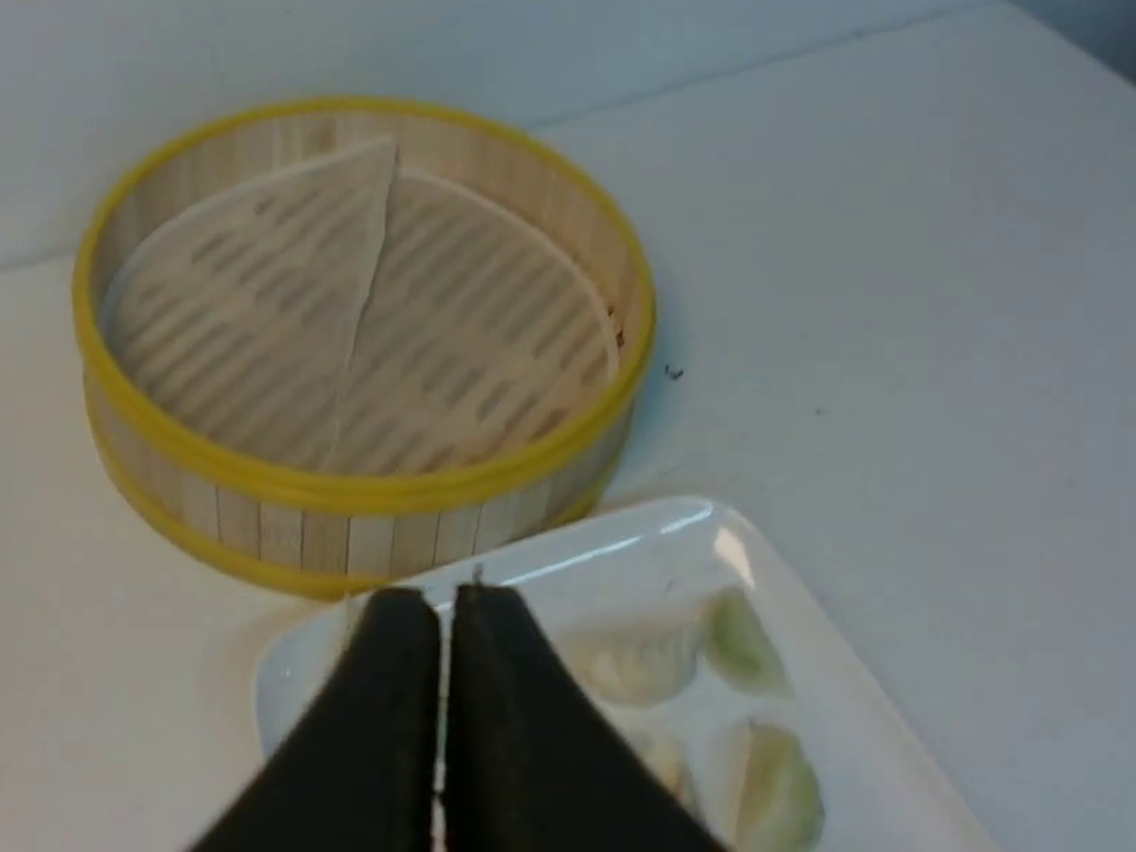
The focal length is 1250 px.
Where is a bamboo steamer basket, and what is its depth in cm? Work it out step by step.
Pixel: (364, 293)
Opposite edges: (85, 392), (650, 286)
Apparent size = sqrt((650 - 85)^2 + (392 - 286)^2) = 575 px
True size: about 25.1 cm
Depth = focal length * true size / apparent size = 1250 * 25.1 / 575 = 54.6 cm
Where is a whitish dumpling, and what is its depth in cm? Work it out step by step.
Pixel: (629, 666)
Opposite edges: (630, 629), (637, 706)
Apparent size = sqrt((637 - 630)^2 + (706 - 629)^2) = 77 px
True size: about 3.1 cm
Depth = focal length * true size / apparent size = 1250 * 3.1 / 77 = 50.3 cm
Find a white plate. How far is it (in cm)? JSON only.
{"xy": [635, 561], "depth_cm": 53.4}
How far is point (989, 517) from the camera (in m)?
0.58
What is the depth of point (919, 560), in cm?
56.1
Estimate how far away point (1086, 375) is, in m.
0.66
